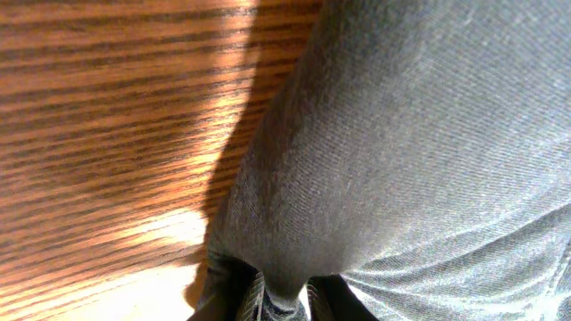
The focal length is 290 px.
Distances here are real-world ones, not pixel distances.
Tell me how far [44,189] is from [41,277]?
0.03 m

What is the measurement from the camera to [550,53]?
7.4cm

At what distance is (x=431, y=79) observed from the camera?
0.229 ft

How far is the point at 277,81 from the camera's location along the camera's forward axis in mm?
68

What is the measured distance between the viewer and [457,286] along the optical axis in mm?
139

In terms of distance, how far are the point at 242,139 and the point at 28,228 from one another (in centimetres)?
5.2

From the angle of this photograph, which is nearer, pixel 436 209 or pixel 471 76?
pixel 471 76

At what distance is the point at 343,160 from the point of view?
0.08m

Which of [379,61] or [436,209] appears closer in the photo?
[379,61]

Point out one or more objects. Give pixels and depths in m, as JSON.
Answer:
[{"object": "black T-shirt", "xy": [401, 134], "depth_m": 0.077}]

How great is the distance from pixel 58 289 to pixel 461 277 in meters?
0.16

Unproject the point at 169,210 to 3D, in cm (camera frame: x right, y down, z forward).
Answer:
(-3.1, 1.3, 7.6)

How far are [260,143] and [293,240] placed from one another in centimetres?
2.9

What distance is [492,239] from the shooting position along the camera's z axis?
13.1cm

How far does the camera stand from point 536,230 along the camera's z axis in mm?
143

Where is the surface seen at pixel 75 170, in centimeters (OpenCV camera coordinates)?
(-4.5, 0.2, 6.2)

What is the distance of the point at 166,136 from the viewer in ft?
0.21
